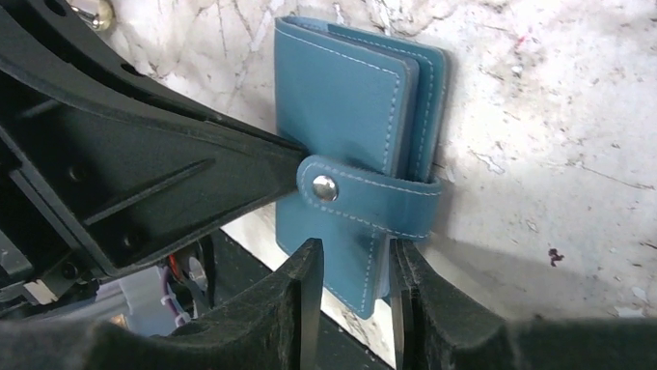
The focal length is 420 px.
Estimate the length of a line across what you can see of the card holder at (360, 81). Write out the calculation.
True size: about 10.5 cm
Edge pixels: (348, 306), (362, 31)
Size in pixels = sqrt((362 - 348)^2 + (306 - 31)^2) = 275 px
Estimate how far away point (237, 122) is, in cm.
15.9
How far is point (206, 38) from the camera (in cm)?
23.4
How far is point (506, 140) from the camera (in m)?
0.123
